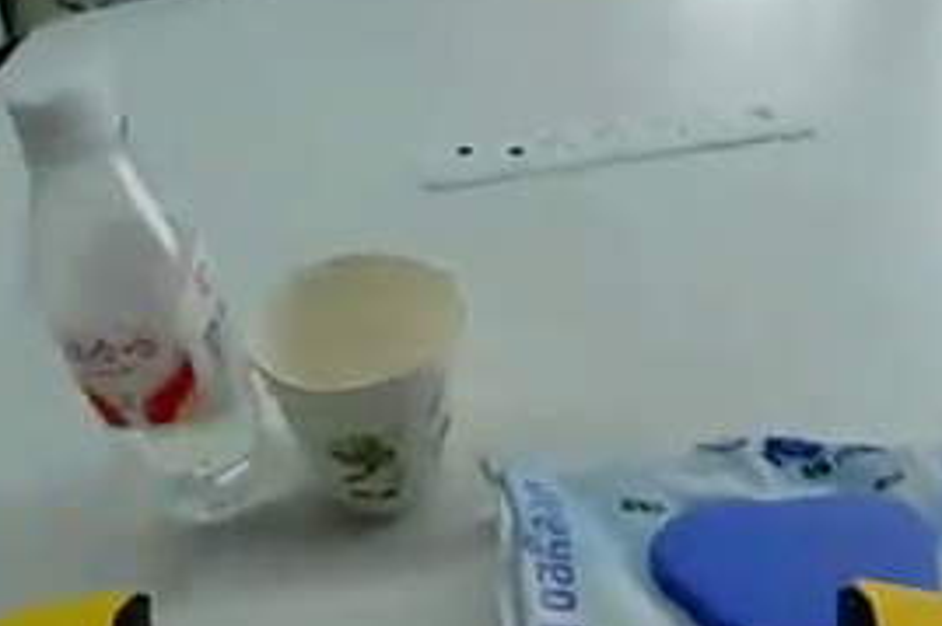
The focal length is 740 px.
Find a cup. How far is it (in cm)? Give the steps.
Location: (351, 344)
Endpoints: (333, 495), (367, 256)
Apparent span = sqrt((367 - 333)^2 + (495 - 256)^2) = 241 px
Real span: about 8.7 cm
Depth = focal length * real span / apparent span = 740 * 8.7 / 241 = 26.7 cm
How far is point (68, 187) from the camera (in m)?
0.180
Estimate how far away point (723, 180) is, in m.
0.449
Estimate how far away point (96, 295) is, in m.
0.191
